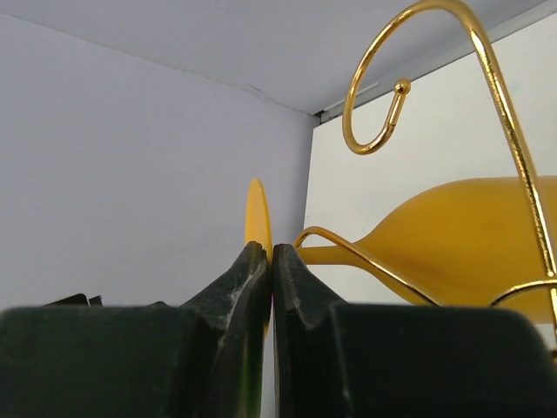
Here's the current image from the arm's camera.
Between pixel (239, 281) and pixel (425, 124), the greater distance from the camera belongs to pixel (425, 124).
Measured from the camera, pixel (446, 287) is 160 mm away.
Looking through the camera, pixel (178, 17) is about 522 mm away.
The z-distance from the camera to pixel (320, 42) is 553 mm.
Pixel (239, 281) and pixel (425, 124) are 515 mm apart.
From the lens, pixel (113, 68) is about 618 mm away.
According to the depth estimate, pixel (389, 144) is 582 mm from the camera.
